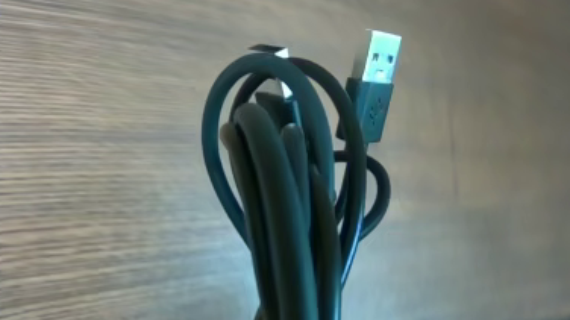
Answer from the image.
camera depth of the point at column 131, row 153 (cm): 23.5
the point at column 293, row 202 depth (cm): 7.1
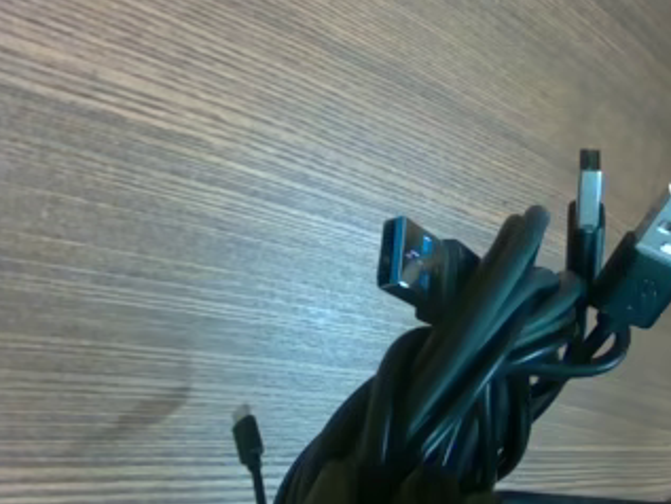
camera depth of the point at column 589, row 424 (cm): 45.4
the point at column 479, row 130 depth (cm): 35.0
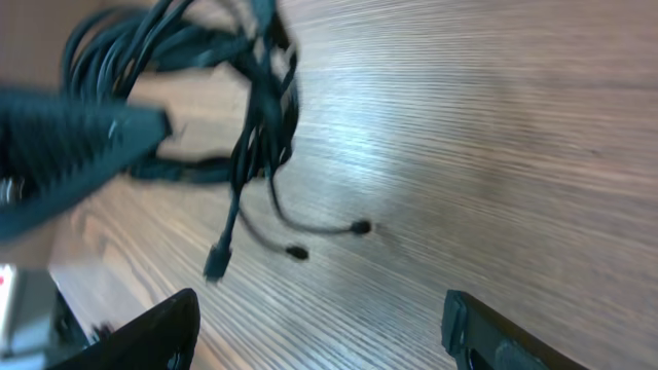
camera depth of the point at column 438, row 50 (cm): 22.8
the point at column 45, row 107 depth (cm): 12.9
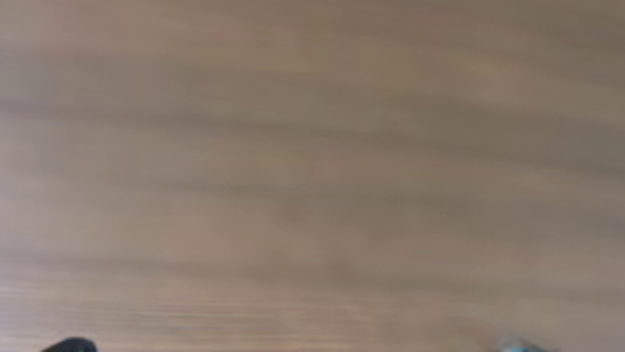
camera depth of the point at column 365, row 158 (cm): 45.7
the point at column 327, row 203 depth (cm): 43.7
